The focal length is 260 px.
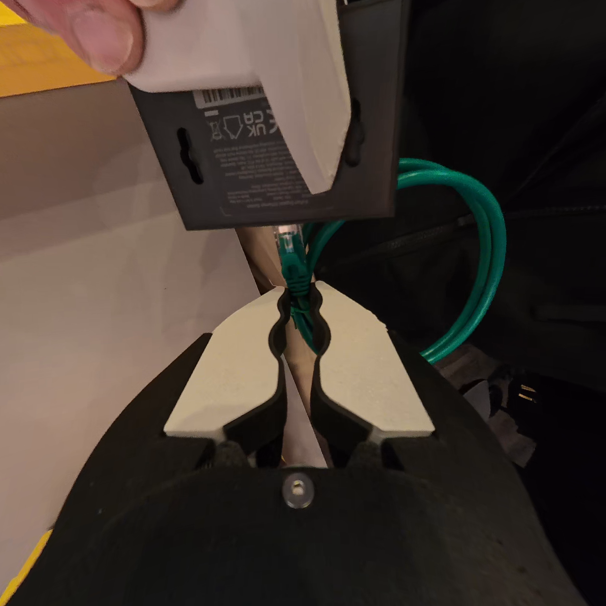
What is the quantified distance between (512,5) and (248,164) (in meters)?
0.209

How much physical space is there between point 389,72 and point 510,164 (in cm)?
18.3

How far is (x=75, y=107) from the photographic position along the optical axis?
258mm

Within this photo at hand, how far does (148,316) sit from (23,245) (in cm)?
13.0

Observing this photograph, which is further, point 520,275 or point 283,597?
point 520,275

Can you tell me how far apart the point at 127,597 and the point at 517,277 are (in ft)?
0.881

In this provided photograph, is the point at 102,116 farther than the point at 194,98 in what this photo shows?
Yes

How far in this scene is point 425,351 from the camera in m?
0.165

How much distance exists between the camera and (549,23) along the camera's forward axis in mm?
153

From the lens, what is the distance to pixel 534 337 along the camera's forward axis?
209 millimetres

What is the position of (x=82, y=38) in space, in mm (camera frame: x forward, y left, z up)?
(62, 51, 62)

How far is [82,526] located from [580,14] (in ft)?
0.941

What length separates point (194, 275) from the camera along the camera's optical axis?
1.075 ft

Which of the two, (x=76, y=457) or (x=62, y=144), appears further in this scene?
(x=76, y=457)

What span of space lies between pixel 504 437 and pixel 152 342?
2194 mm

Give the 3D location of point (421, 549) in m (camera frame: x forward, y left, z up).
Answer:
(0.042, -0.019, -0.039)

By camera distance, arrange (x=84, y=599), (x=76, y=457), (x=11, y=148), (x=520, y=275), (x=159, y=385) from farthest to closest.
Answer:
1. (x=76, y=457)
2. (x=11, y=148)
3. (x=520, y=275)
4. (x=159, y=385)
5. (x=84, y=599)

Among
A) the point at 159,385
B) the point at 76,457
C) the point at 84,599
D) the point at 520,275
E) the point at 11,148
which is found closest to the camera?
the point at 84,599

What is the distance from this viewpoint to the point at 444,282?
250mm

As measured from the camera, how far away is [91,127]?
26.5 cm

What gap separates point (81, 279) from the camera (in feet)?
0.931

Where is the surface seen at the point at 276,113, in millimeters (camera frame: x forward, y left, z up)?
(66, 7, 47)

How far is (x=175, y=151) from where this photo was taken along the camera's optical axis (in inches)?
3.61
